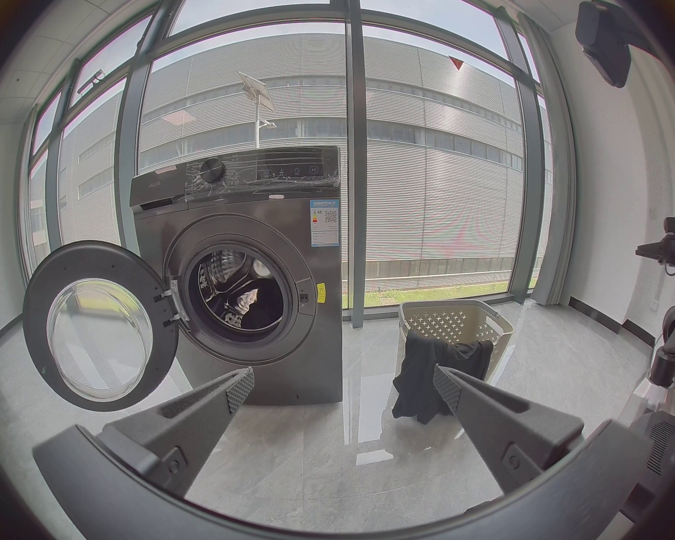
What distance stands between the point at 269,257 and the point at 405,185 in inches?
37.14

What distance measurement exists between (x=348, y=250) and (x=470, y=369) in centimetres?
79.0

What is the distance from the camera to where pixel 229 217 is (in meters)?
0.419

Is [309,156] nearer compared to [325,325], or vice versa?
[309,156]

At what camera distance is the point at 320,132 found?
93.7 cm

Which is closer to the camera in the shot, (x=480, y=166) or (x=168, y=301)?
(x=168, y=301)

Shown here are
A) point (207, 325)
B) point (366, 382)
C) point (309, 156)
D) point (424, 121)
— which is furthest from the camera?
point (424, 121)

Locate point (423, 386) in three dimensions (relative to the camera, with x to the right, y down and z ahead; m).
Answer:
(0.236, 0.319, 0.454)

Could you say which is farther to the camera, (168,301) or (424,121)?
(424,121)

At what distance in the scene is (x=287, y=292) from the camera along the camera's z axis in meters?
0.494

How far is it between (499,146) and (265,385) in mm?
1989

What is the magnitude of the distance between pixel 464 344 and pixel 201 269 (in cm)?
78.0

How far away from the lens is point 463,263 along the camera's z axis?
128.1 cm

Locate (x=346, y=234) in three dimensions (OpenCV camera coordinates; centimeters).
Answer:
(4.9, -19.1, 104.3)

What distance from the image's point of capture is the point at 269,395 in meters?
0.599

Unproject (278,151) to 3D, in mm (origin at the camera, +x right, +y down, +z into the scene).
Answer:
(-134, -270, 390)

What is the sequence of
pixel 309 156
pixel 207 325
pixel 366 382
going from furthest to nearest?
pixel 366 382
pixel 207 325
pixel 309 156

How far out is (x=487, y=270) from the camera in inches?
52.35

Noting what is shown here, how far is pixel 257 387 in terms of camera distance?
0.585 meters

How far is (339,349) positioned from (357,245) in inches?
22.80

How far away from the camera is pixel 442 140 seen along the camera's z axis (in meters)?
0.986

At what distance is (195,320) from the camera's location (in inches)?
19.40

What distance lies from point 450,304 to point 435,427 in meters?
0.470
